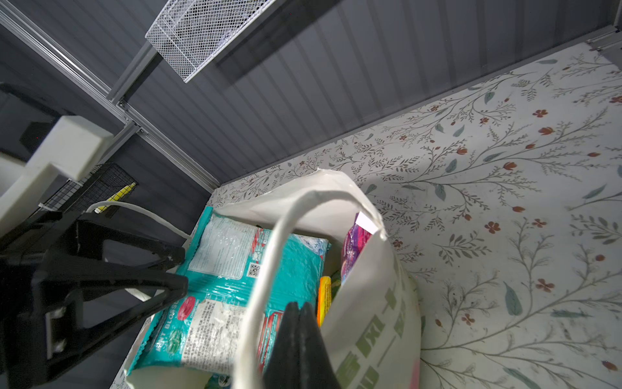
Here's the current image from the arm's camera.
1. From the camera's viewpoint, is the spot at (531,57) closer in than the spot at (214,166)?
Yes.
2. How far from the camera would you say the spot at (366,57) is?
Around 20.3 inches.
3. Estimate depth: the spot at (198,279).
7.7 inches, roughly.
4. Checking: how far is the spot at (165,46) from the spot at (531,57)?
Roughly 29.6 inches in a straight line.
5. What is the depth value of the spot at (116,182)?
It's roughly 28.3 inches from the lens.
6. Estimate the real-world distance between the spot at (198,279) and the spot at (214,166).
Roughly 32.2 inches.
